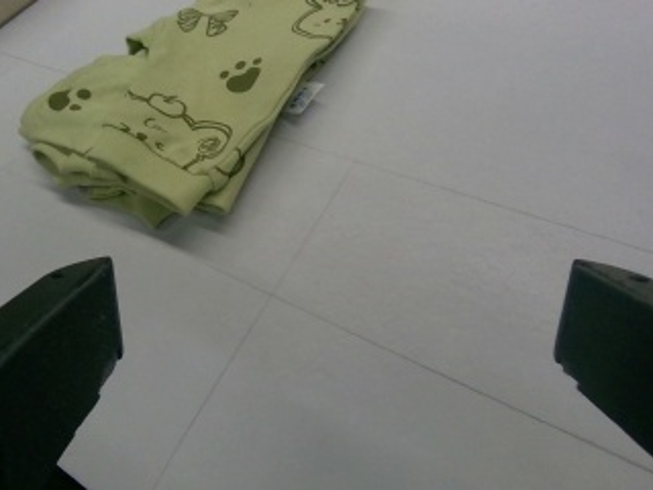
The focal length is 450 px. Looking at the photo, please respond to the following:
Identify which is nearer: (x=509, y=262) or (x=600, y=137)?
(x=509, y=262)

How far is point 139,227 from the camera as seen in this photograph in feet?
0.794

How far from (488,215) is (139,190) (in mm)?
175

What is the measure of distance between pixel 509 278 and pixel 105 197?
0.721 feet

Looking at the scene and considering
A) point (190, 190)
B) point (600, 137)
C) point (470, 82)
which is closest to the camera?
point (190, 190)

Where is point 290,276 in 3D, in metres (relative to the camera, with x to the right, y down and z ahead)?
(-0.018, 0.016, 0.218)

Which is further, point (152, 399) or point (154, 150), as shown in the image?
point (154, 150)

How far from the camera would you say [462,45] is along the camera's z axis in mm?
298

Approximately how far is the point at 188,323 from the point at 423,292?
0.366ft

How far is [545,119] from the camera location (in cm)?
25.7

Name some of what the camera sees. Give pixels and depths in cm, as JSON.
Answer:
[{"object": "small white tag", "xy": [307, 99], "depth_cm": 26.7}]

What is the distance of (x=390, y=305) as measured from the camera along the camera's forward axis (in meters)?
0.206

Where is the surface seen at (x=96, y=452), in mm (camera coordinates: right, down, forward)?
(-98, 88, 181)

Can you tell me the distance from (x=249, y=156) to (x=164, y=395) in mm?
126

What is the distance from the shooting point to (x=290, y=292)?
21.3 centimetres

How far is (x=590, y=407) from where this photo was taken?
17.8 centimetres

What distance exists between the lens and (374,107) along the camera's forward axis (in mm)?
275

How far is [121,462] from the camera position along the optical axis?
0.585 ft
